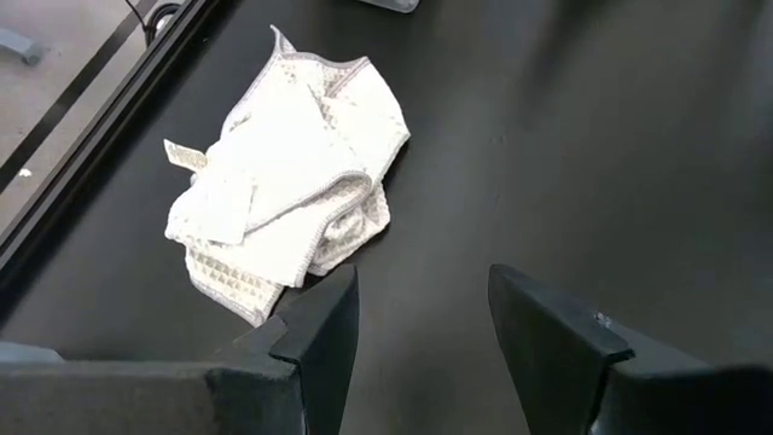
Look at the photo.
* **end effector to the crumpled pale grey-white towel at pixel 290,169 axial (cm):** 17.6
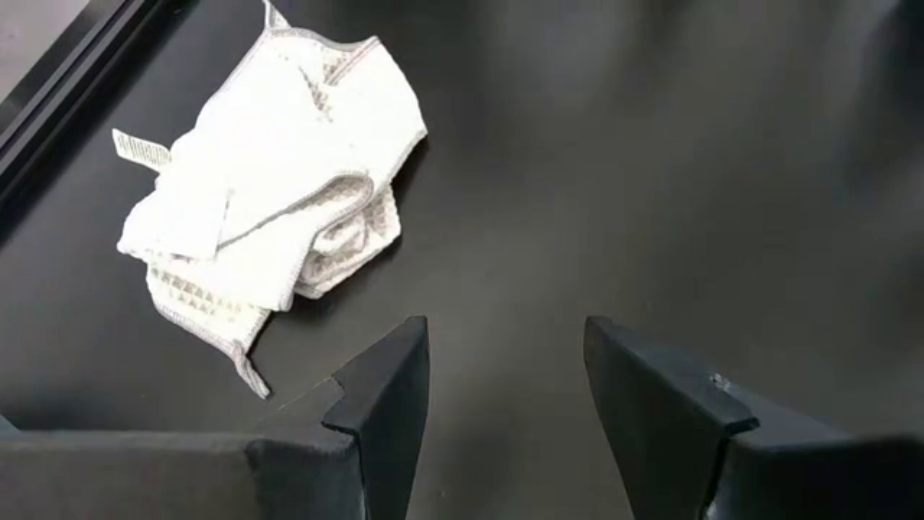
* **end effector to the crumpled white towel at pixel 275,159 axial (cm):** 17.8
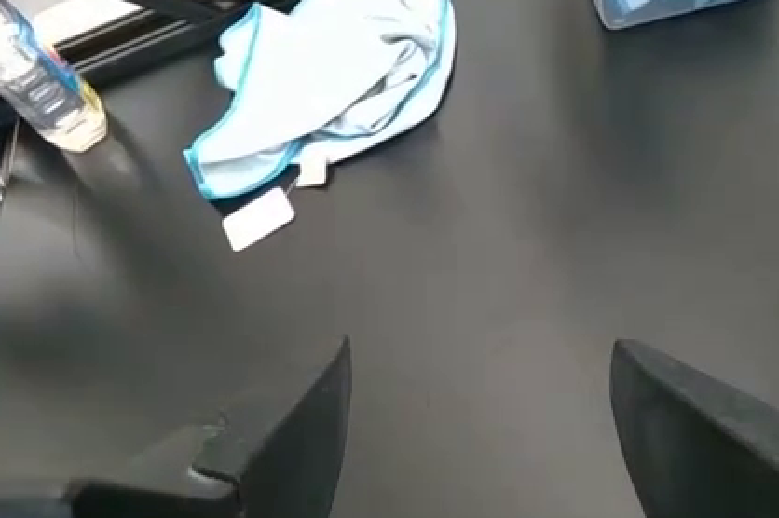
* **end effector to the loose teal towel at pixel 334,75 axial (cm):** 38.2
